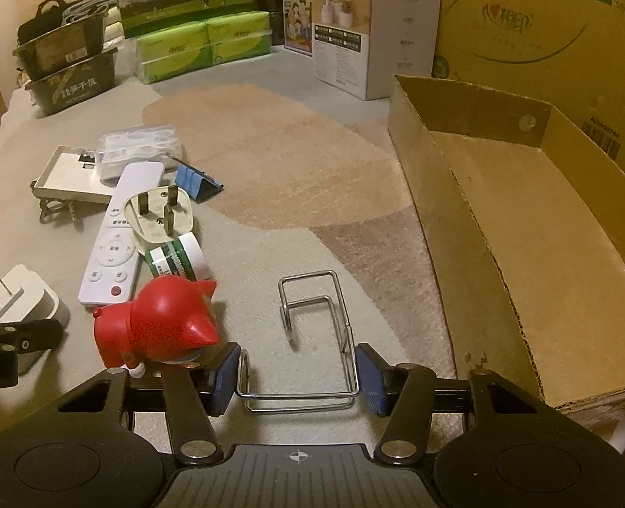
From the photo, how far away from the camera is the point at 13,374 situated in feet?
0.363

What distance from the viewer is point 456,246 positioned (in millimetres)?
173

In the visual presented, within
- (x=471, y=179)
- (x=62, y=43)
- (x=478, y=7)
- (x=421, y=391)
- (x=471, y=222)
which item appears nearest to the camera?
(x=421, y=391)

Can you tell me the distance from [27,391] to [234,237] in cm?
17.9

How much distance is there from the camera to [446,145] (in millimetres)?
335

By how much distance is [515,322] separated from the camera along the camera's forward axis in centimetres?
10.9

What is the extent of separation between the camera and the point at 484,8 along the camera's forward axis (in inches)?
12.41

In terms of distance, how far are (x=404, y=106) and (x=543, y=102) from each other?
210mm

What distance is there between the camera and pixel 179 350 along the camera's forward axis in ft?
0.480

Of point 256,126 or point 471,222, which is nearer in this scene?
point 471,222

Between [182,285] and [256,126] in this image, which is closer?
[182,285]

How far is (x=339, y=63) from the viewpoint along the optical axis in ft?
1.395

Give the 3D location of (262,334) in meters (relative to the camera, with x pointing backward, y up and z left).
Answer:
(-0.184, -0.044, 0.027)

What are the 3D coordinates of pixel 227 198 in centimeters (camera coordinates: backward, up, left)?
(-26.7, 4.5, 6.8)

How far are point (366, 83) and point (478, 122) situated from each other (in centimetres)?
15.2

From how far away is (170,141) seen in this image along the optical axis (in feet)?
0.949

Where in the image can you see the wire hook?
(351,364)

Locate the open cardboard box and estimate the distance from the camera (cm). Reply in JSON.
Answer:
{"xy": [573, 272], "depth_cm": 21.2}

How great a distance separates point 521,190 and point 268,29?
1.834ft
